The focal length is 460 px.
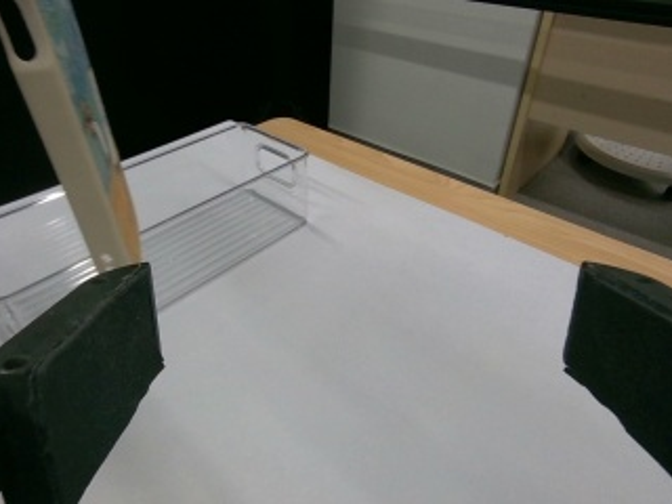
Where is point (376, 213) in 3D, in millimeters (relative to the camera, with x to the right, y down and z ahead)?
(41, -39, 459)

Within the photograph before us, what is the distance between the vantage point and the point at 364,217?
0.452m

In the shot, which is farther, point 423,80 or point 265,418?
point 423,80

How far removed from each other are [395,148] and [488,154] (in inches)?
14.63

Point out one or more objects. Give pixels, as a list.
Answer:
- clear plastic box [196, 211]

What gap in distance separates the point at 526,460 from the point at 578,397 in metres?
0.063

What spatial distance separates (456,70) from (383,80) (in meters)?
0.295

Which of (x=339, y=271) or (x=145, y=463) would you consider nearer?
(x=145, y=463)

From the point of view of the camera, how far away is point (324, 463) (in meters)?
0.257

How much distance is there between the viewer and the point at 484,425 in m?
0.278

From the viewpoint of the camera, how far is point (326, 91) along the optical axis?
1554 millimetres

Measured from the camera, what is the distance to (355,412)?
0.283 meters

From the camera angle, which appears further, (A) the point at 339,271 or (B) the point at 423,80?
(B) the point at 423,80

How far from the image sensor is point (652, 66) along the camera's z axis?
1.164m

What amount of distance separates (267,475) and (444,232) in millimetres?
271

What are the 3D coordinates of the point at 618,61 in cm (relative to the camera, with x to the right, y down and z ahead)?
(73.7, -49.6, 120.5)

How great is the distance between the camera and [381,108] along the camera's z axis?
1.725 m

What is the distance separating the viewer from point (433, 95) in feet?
5.106
